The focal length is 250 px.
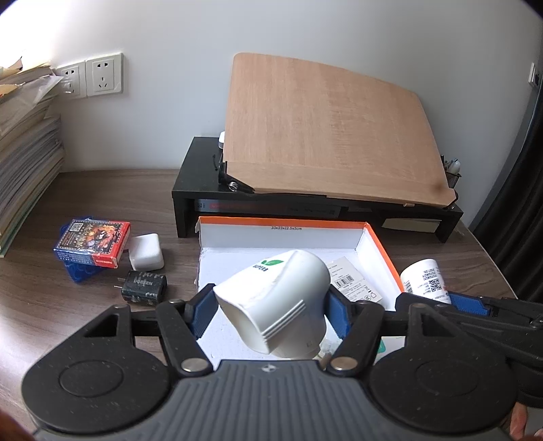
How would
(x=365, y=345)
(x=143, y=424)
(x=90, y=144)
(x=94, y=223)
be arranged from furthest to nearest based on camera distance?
(x=90, y=144) → (x=94, y=223) → (x=365, y=345) → (x=143, y=424)

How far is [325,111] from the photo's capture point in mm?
352

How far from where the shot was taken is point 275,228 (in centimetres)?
31.9

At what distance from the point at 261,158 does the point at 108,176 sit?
33.8 cm

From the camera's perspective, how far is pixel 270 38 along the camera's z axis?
0.35 m

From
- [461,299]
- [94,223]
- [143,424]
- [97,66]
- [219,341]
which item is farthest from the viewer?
[97,66]

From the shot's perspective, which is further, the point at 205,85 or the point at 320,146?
the point at 205,85

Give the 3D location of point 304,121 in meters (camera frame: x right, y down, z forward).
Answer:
(0.049, -0.159, 0.340)

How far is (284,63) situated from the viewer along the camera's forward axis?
1.203 feet

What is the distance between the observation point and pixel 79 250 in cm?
22.1

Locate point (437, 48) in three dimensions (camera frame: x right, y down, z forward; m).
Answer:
(0.364, -0.400, 0.350)

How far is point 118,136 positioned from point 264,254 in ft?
1.27

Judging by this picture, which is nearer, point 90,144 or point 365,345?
point 365,345

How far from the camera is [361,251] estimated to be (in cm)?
34.5

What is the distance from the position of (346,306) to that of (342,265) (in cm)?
19.6

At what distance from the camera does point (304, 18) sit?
1.069ft

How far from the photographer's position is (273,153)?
318 mm

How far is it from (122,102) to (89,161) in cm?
16.3

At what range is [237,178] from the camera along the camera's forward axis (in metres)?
0.28

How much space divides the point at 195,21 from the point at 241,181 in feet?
1.05

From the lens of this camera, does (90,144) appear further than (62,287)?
Yes

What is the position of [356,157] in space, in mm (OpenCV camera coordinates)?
(124, -108, 341)

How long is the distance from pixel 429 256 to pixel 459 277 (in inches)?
2.78
